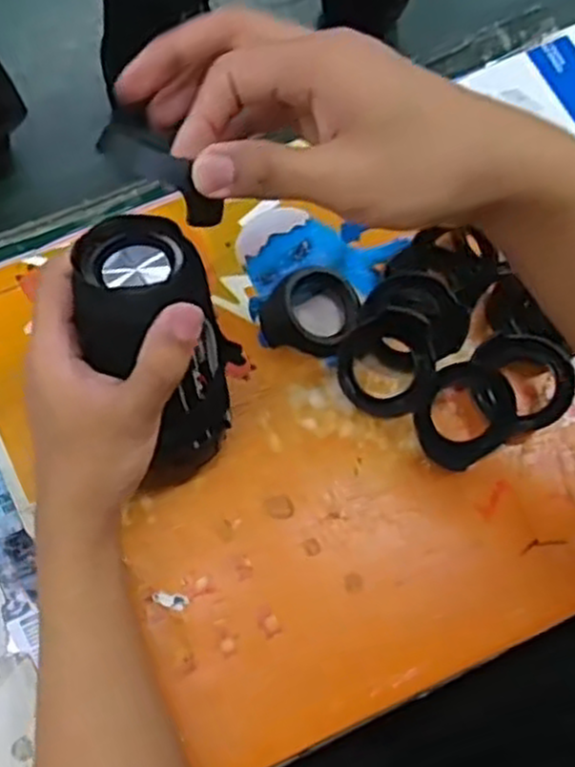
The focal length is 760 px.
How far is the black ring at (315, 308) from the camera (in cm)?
50.6
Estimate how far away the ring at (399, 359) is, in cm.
48.9
